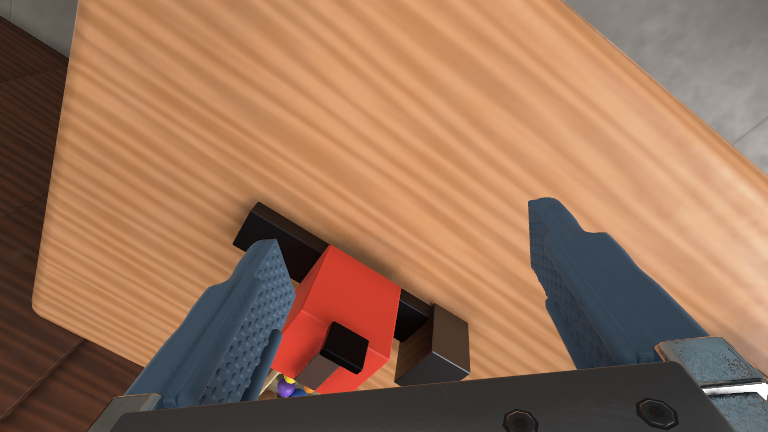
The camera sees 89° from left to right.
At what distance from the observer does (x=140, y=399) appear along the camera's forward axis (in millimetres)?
85

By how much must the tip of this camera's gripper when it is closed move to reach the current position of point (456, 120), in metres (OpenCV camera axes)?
(0.055, -0.096, 0.185)

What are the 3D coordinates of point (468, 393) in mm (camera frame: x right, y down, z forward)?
(13, 28, 61)

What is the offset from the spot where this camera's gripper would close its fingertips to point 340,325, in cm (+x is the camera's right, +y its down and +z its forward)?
(-4.3, 7.6, 16.8)

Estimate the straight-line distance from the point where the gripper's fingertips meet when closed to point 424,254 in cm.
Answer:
26.8

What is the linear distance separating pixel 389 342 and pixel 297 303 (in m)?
0.09

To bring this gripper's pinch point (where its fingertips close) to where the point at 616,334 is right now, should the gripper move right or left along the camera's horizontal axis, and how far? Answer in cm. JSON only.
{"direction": "right", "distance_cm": 4.0}

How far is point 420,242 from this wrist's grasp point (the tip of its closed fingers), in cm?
25.9

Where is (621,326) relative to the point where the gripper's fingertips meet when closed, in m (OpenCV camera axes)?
(0.041, 0.009, -0.073)

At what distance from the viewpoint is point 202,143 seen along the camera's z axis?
15.19 inches

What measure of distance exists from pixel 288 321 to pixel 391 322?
9.5 centimetres

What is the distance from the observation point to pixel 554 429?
2.09 inches

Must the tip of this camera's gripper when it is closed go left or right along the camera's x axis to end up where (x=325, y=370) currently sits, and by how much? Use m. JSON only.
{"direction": "left", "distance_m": 0.059}

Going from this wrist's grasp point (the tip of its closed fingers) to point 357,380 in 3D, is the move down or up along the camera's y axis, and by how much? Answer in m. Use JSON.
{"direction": "down", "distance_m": 0.137}

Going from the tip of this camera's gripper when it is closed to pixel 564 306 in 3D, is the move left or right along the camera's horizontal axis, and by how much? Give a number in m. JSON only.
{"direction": "right", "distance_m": 0.045}

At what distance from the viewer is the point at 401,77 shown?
0.33 meters

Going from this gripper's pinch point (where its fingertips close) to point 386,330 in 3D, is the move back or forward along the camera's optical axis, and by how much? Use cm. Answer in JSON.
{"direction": "forward", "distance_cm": 20.8}

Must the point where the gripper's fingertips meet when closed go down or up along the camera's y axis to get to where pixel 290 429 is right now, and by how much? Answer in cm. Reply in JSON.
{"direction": "down", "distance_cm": 2.0}

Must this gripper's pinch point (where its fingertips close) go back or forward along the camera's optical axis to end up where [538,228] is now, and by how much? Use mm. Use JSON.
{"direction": "back", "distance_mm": 23}

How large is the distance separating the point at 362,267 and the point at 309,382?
0.12 m
